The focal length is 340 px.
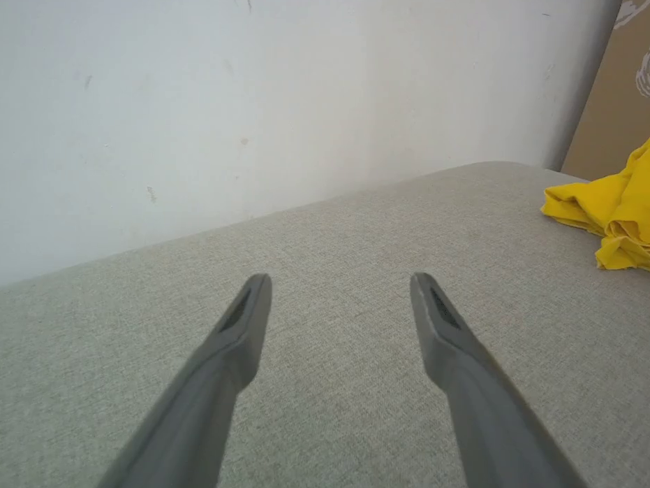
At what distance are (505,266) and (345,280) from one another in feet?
0.401

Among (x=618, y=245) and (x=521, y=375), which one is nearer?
(x=521, y=375)

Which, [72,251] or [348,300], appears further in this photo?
[72,251]

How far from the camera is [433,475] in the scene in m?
0.135

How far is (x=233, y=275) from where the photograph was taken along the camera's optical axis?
0.260 metres

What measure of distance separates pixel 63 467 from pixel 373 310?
0.529 ft

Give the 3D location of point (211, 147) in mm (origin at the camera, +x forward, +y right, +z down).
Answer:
(443, -141, -121)

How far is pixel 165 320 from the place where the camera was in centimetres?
22.2

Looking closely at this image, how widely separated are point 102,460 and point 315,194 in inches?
17.74

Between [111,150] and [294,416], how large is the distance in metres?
0.365

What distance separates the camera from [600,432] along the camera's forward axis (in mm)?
146

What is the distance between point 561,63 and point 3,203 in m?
1.054

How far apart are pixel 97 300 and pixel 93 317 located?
0.020 m

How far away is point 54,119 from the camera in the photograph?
0.351 m

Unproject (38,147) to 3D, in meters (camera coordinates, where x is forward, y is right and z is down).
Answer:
(0.354, -0.285, -0.096)

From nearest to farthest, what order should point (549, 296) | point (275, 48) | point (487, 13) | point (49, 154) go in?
point (549, 296) < point (49, 154) < point (275, 48) < point (487, 13)

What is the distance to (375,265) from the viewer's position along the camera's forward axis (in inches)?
10.26

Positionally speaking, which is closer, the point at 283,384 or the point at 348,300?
the point at 283,384

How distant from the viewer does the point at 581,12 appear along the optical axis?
717 millimetres

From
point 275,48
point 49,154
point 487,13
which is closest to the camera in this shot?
point 49,154

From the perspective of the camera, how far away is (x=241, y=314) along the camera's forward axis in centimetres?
9.1

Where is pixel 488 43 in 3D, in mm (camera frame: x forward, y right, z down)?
(609, 306, -377)

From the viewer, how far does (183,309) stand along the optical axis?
22.9 cm
